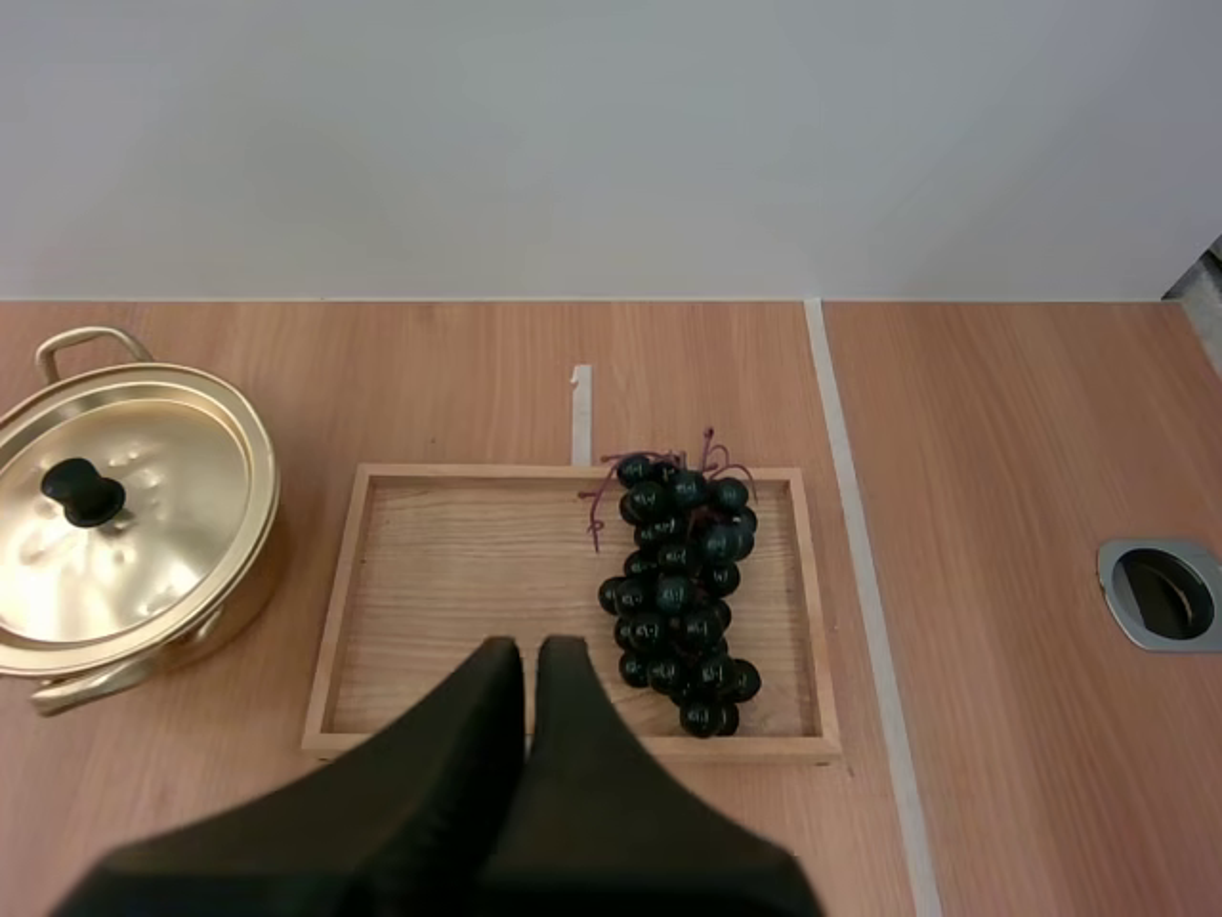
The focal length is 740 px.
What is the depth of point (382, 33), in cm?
35.9
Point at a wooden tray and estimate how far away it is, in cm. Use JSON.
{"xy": [461, 554], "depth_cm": 42.1}
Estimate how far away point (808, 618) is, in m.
0.389
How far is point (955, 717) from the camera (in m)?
0.387
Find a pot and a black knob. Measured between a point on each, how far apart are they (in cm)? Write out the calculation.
Pot: at (142, 539), depth ≈ 35.2 cm
Black knob: at (90, 497), depth ≈ 34.3 cm
Difference across the image ≈ 2.8 cm
Depth difference = 35.2 − 34.3 = 0.9 cm
Distance = √(difference across the image² + depth difference²) = √(2.8² + 0.9²) = 2.9 cm
